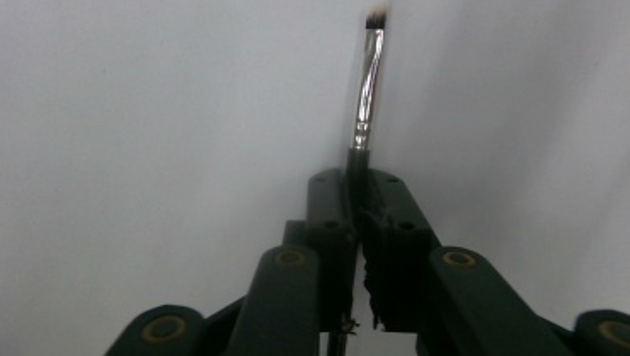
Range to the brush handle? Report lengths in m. about 0.103 metres
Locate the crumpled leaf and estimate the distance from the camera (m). can't see any crumpled leaf
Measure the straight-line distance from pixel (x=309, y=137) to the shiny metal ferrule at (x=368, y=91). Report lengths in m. about 0.021 metres
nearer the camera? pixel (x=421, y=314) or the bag not in the image
